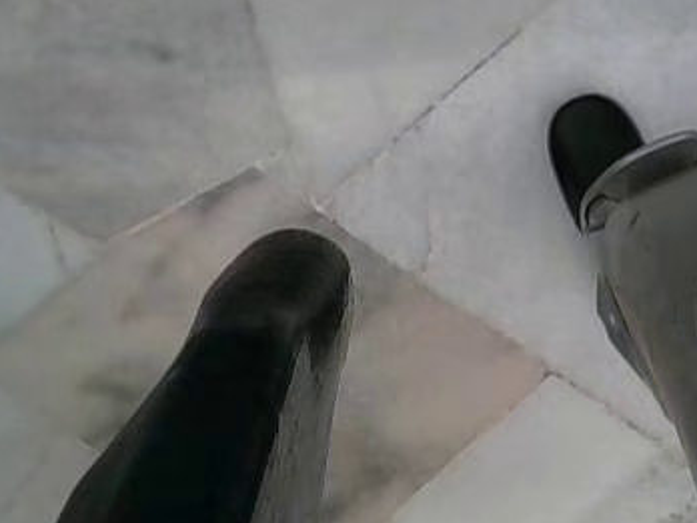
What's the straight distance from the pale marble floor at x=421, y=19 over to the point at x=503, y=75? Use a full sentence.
The real-world distance between the pale marble floor at x=421, y=19 and the point at x=503, y=75 is approximately 7cm.

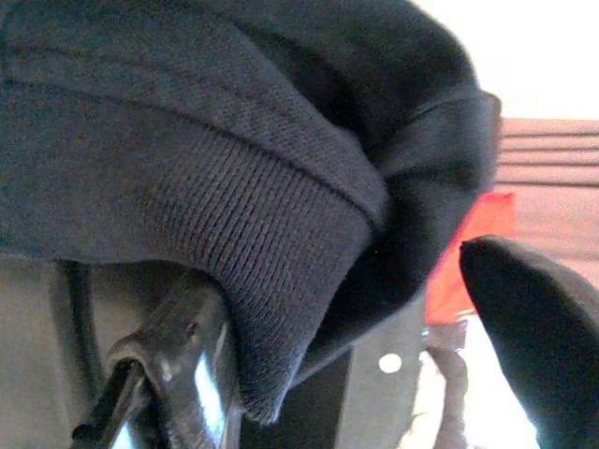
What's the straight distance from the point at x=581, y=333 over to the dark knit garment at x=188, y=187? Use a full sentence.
The real-world distance between the point at x=581, y=333 and the dark knit garment at x=188, y=187 is approximately 8cm.

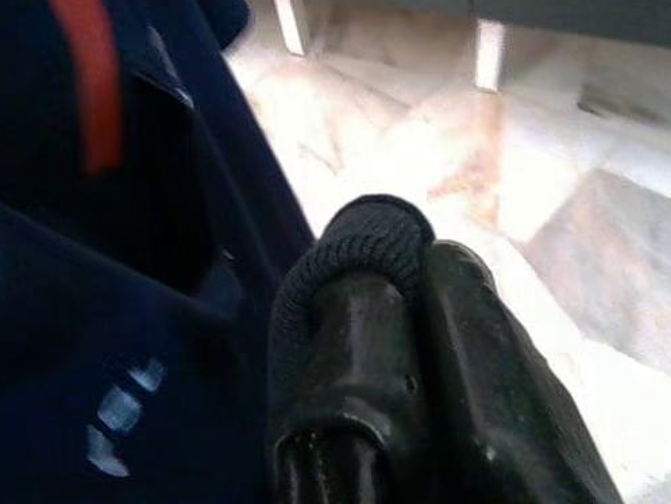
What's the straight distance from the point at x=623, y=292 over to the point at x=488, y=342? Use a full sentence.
The real-world distance between the point at x=623, y=292 and the point at x=488, y=342 is approximately 81cm.

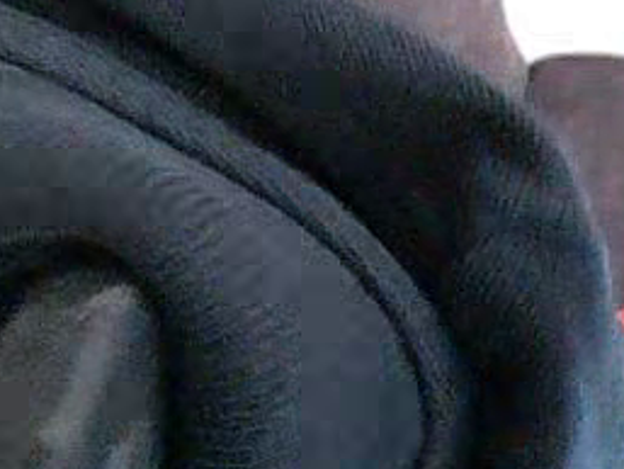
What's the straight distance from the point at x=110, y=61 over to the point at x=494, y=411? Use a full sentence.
The real-world distance between the point at x=110, y=61 and the point at x=494, y=411 is approximately 5cm.

